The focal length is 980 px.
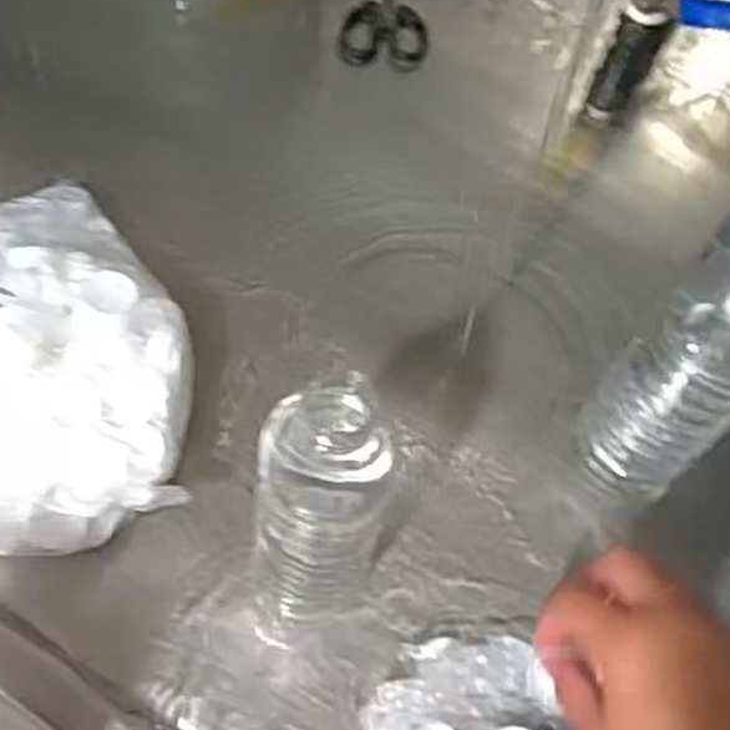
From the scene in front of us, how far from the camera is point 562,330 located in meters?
0.614

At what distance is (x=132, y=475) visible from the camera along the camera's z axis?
50.1cm

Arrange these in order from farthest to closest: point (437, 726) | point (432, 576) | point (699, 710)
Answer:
point (432, 576)
point (437, 726)
point (699, 710)

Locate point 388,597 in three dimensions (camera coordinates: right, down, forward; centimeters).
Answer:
(1.2, 12.8, 54.0)

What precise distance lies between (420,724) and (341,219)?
317 mm

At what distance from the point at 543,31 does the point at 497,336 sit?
0.865 feet

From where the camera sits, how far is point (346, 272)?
24.52 inches

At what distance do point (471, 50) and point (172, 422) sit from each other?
0.392 m

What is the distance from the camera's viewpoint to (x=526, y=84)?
0.723 m

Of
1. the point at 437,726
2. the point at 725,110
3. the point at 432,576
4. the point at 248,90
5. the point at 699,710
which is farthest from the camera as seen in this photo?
the point at 248,90

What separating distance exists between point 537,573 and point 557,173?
32.6 centimetres

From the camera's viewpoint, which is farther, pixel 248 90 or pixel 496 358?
pixel 248 90

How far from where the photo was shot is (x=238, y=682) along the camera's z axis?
0.509m

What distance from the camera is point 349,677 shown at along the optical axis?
0.515 metres

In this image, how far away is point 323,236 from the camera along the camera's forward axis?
0.636 meters

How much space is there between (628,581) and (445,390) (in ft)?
0.631

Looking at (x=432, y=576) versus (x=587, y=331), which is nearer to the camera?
(x=432, y=576)

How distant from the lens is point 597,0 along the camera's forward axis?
28.29 inches

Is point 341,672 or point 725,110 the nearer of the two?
point 341,672

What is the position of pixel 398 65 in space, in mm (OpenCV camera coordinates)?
(23, -214, 716)

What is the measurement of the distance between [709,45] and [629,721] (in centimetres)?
48.7

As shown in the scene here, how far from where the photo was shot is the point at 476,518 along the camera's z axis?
56.1 cm

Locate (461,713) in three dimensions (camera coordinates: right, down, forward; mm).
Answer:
(48, 177, 497)
